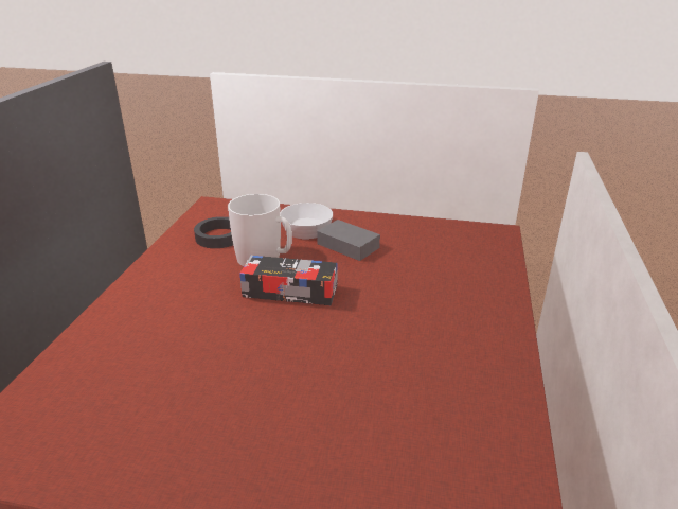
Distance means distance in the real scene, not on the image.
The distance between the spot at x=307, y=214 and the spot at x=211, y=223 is 21.2 centimeters.
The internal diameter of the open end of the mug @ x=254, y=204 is 9.3 centimeters.
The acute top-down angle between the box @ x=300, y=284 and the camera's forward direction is 81°.
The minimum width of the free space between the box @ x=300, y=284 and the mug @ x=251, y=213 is 3.0 centimeters.
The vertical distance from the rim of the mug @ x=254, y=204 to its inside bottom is 10.8 centimeters.
